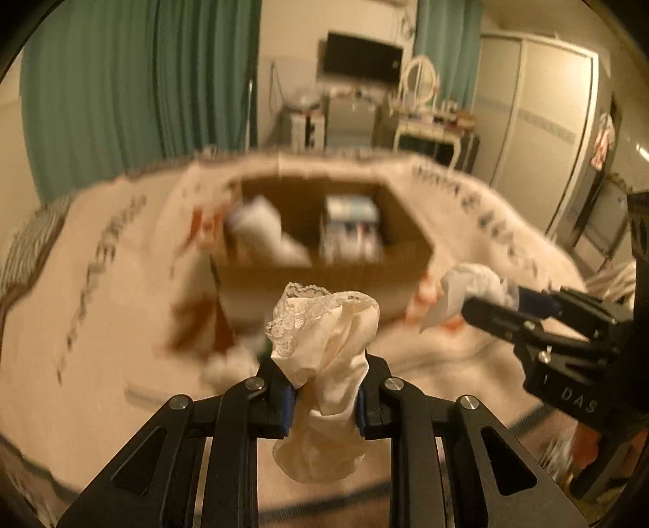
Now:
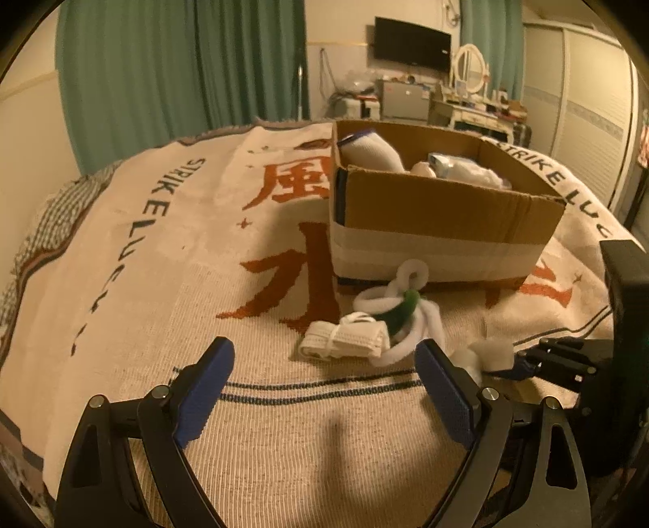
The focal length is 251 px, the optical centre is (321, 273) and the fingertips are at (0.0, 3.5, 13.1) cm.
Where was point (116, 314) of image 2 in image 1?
[85, 351]
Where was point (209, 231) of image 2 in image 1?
[147, 279]
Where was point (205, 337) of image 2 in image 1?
[145, 364]
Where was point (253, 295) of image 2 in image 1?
[177, 332]
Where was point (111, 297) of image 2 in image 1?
[80, 337]
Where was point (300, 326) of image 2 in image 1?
[207, 355]
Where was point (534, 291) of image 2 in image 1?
[417, 321]
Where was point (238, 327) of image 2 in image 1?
[167, 356]
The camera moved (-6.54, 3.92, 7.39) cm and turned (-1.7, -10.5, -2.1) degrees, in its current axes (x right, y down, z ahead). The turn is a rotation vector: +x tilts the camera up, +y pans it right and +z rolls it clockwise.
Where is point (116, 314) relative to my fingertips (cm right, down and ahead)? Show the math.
Same point in image 1: (85, 351)
Lens distortion: too large to triangulate
Depth ≈ 15.8 cm
Right of the camera ≈ -17.5 cm
Down from the camera ≈ 3.5 cm
Offset = (right, down, depth) − fingertips = (-17.5, 3.5, 15.8) − (0.0, 3.5, 13.1) = (-17.5, 0.0, 2.7) cm
Between the fingers? no
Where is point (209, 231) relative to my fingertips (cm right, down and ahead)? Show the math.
Same point in image 1: (147, 279)
Lens distortion: too large to triangulate
Depth ≈ 28.3 cm
Right of the camera ≈ -13.7 cm
Down from the camera ≈ -5.2 cm
Offset = (right, down, depth) − fingertips = (-13.7, -5.2, 28.3) − (0.0, 3.5, 13.1) = (-13.7, -8.7, 15.2) cm
Between the fingers? no
